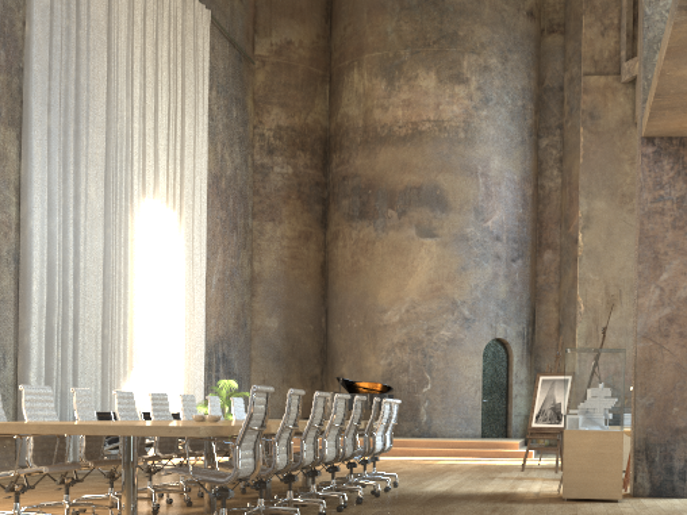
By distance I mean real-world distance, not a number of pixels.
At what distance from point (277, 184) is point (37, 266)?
40.3 feet

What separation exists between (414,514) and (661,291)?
4.33m

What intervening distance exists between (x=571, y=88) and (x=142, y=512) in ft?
67.6

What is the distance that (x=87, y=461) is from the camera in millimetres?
8463

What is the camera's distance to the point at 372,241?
2732 cm

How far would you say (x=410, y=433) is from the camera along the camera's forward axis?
86.4ft

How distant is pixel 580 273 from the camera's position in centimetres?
1972

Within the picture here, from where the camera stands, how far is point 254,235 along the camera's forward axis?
2788 centimetres

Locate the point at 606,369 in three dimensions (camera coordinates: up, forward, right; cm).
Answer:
(-456, 4832, 1080)

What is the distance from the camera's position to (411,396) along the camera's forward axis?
1041 inches

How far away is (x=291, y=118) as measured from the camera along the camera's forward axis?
28.6 m

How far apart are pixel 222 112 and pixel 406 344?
20.8 ft

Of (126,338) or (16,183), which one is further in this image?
(126,338)

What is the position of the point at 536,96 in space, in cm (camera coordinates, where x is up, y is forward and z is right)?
(371, 2853, 452)

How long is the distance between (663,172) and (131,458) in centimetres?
721

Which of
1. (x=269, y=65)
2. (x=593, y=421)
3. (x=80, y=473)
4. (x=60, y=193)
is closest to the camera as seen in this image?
(x=80, y=473)

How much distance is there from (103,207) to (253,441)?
11500 mm

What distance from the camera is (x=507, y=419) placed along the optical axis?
2708 centimetres

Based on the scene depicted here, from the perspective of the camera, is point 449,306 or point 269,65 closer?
point 449,306

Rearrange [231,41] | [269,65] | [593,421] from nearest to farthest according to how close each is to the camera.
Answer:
[593,421] → [231,41] → [269,65]

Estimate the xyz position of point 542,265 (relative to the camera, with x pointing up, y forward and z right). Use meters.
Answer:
(-0.19, 28.23, 4.72)

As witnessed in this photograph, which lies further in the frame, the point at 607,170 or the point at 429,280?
the point at 429,280

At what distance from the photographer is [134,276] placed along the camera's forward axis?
1978 centimetres
